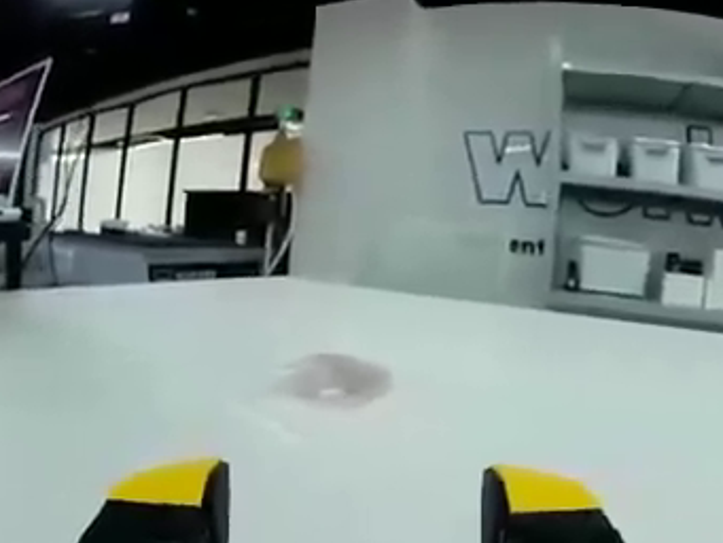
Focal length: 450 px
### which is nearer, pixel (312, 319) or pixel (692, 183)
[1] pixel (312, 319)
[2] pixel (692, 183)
[1]

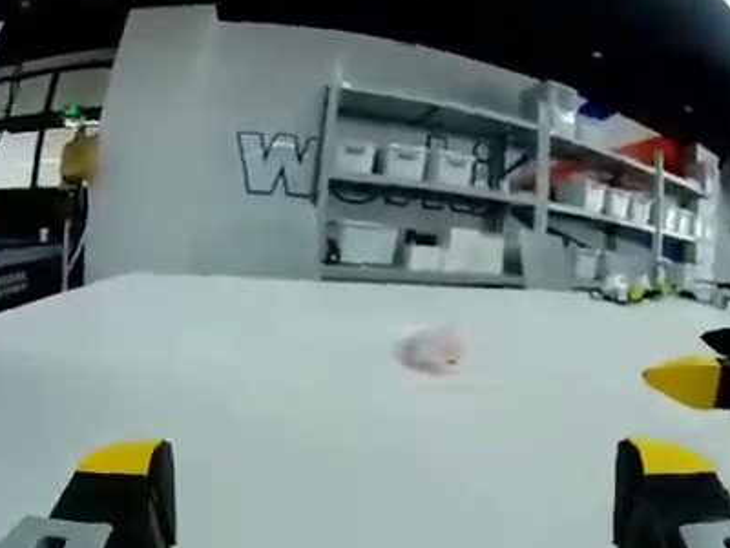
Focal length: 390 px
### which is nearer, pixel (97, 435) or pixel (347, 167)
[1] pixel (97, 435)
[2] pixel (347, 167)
[1]

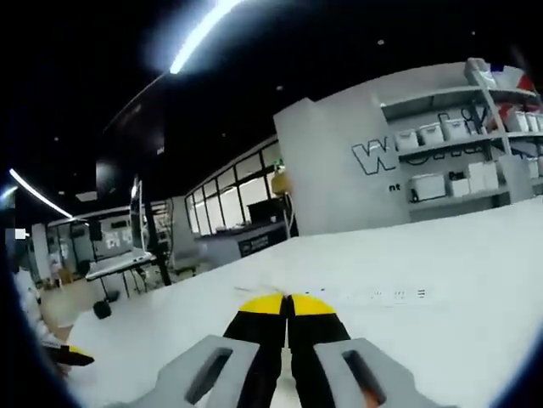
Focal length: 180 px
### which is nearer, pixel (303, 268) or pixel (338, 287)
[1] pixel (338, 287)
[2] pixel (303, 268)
[1]

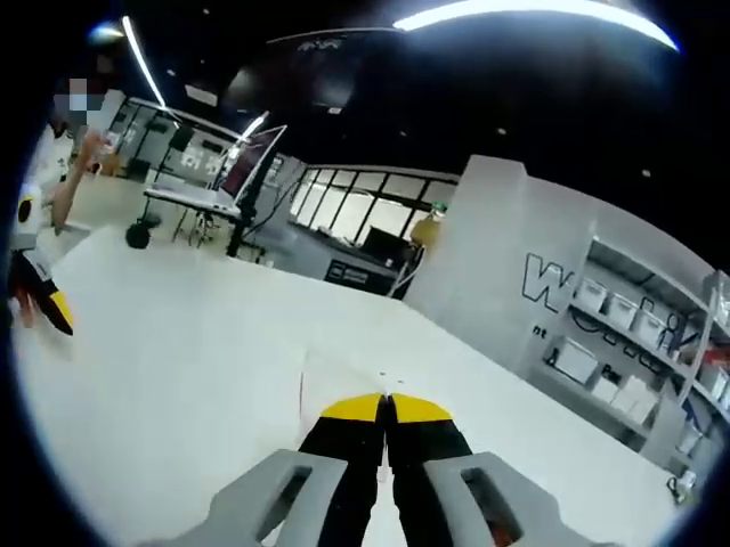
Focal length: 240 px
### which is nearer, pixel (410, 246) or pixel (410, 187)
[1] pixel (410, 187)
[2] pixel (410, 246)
[2]

